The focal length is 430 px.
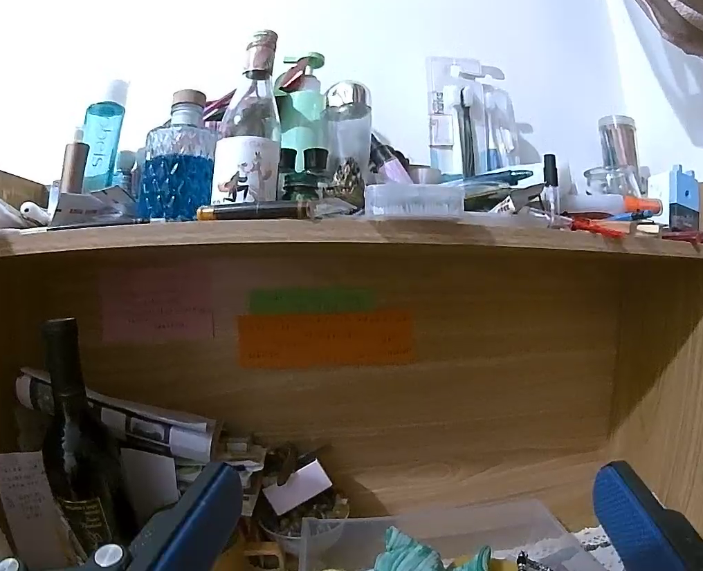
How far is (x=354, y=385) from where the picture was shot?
0.498 m

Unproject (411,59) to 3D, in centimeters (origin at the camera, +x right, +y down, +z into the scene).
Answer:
(6.9, -31.0, 51.6)

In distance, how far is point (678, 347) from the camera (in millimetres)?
410

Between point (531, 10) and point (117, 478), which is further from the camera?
point (531, 10)

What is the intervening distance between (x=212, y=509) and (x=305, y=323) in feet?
1.330

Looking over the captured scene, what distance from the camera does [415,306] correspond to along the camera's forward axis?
0.506 meters

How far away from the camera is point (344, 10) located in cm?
50.6

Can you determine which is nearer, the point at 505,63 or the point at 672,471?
the point at 672,471

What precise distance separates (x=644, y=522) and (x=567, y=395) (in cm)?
53.9

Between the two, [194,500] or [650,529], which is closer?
[650,529]

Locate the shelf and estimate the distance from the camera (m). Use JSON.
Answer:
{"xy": [350, 236], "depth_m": 0.275}

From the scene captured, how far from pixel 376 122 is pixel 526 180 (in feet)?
0.867

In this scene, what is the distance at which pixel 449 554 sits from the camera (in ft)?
1.288

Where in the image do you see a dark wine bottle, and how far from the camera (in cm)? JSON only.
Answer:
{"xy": [76, 451], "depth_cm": 25.4}

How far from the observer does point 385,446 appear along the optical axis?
503mm

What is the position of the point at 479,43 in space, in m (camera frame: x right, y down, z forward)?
(0.168, -0.359, 0.525)

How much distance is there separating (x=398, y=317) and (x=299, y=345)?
122 millimetres

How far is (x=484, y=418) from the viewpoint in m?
0.518

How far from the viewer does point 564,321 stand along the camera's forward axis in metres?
0.529
